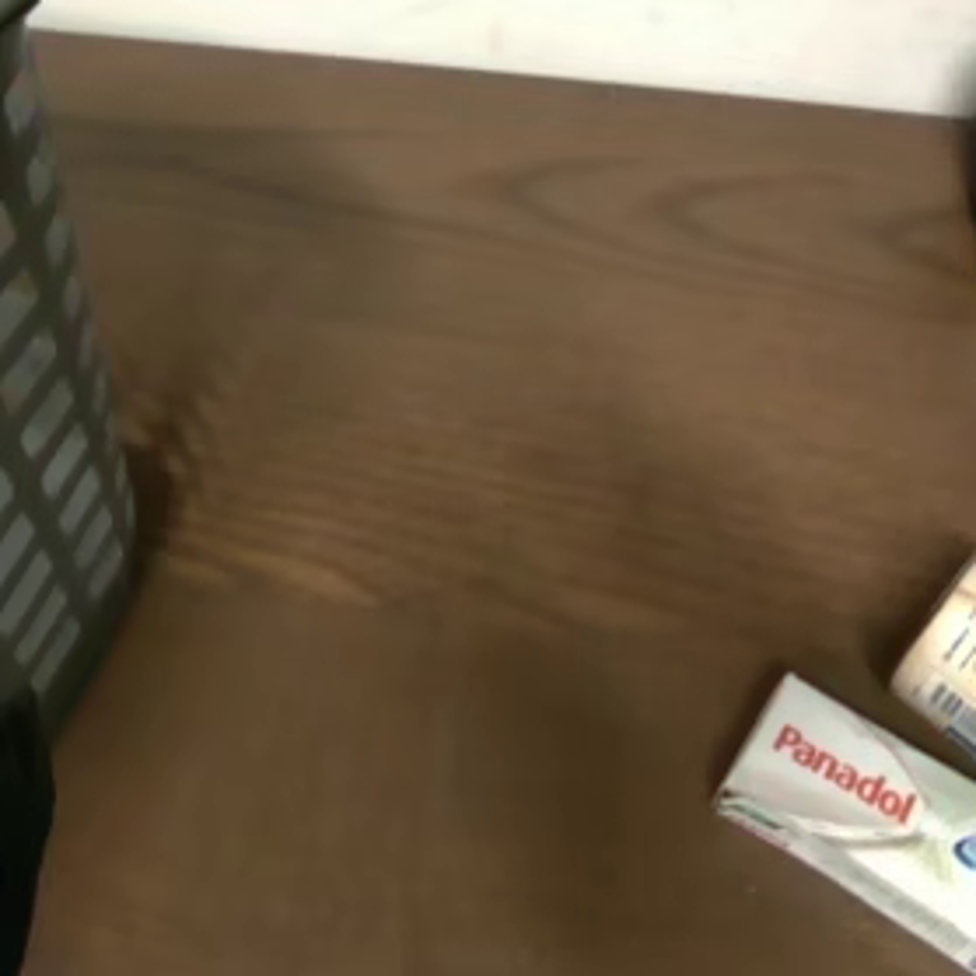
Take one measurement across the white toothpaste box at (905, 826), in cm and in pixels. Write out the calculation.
Physical span ≈ 5.0 cm
Opposite edges: (861, 898), (943, 768)
Apparent span = √((943 − 861)² + (898 − 768)²) = 154 px
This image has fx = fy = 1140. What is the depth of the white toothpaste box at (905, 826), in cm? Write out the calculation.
Distance from the camera = focal length × physical span ÷ apparent span = 1140 × 5.0 ÷ 154 = 37.0 cm
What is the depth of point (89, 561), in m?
0.382
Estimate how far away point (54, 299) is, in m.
0.318
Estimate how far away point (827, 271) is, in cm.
55.7
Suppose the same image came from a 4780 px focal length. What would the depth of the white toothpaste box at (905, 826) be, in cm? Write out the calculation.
Distance from the camera = focal length × physical span ÷ apparent span = 4780 × 5.0 ÷ 154 = 155.2 cm
